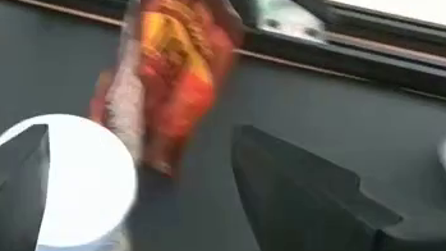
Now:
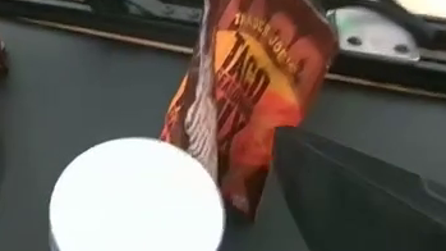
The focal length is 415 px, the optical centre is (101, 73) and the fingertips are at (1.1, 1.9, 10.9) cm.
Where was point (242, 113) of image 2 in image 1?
[165, 89]
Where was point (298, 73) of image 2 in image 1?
[212, 57]
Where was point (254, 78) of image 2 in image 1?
[177, 58]
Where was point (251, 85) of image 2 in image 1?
[173, 64]
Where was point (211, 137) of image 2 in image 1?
[137, 111]
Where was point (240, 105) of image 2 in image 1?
[164, 82]
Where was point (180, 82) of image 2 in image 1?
[114, 57]
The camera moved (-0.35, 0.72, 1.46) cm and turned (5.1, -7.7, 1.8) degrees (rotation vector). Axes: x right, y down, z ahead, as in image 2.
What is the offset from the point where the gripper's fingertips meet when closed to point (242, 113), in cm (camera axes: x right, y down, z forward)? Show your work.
Same point in image 1: (165, 89)
Lens distortion: small
Without the rotation = (165, 89) rotated by (-5.1, 7.7, -1.8) degrees = (225, 124)
Disparity in x = 225 - 242 = -17 px
Pixels from centre = 225 - 101 = 124 px
Depth = (focal length × move right - pixels from centre × move ahead) / disparity = (415 × (-0.35) - 124 × 1.46) / (-17) = (-145.25 - 181.04) / (-17) = -326.29 / (-17) = 19.2 cm
Right of the camera = (x - centre x) × depth / focal length = (242 - 101) × 19.2 / 415 = 6.5 cm
Down from the camera = (y - centre y) × depth / focal length = (113 - 73) × 19.2 / 415 = 1.9 cm
From the fingertips = (right, down, depth) - fingertips = (6.5, 1.9, 19.2) - (1.1, 1.9, 10.9) = (5.4, 0.0, 8.3) cm
Would closing now pinch that exact spot? no
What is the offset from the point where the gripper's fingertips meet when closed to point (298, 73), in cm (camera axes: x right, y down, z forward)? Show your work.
Same point in image 1: (212, 57)
Lens distortion: small
Without the rotation = (212, 57) rotated by (-5.1, 7.7, -1.8) degrees = (274, 90)
Disparity in x = 274 - 298 = -24 px
Pixels from centre = 274 - 101 = 173 px
Depth = (focal length × move right - pixels from centre × move ahead) / disparity = (415 × (-0.35) - 173 × 1.46) / (-24) = (-145.25 - 252.58) / (-24) = -397.83 / (-24) = 16.6 cm
Right of the camera = (x - centre x) × depth / focal length = (298 - 101) × 16.6 / 415 = 7.9 cm
Down from the camera = (y - centre y) × depth / focal length = (73 - 73) × 16.6 / 415 = 0.0 cm
From the fingertips = (right, down, depth) - fingertips = (7.9, 0.0, 16.6) - (1.1, 1.9, 10.9) = (6.8, -1.9, 5.7) cm
Would closing now pinch that exact spot? no
